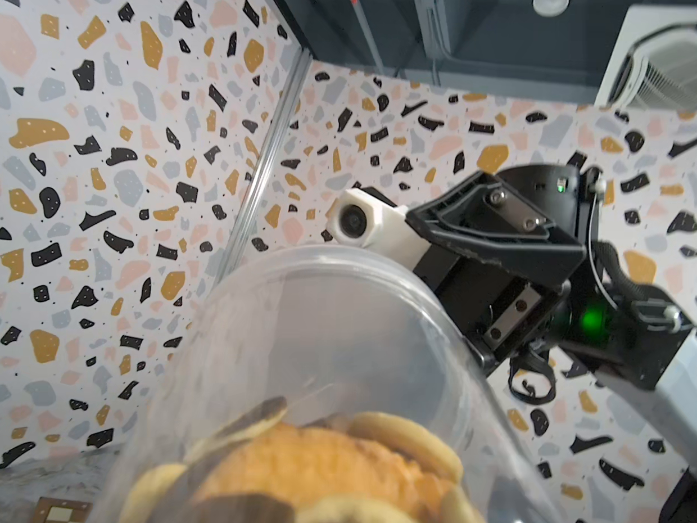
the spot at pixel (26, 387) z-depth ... 58.0cm
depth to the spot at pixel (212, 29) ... 72.3cm
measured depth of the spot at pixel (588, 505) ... 60.0cm
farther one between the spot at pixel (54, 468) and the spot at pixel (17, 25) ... the spot at pixel (54, 468)
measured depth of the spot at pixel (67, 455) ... 64.6cm
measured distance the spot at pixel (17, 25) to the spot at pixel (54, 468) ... 62.8cm
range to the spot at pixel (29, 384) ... 58.3cm
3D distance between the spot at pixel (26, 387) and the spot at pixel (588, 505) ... 92.6cm
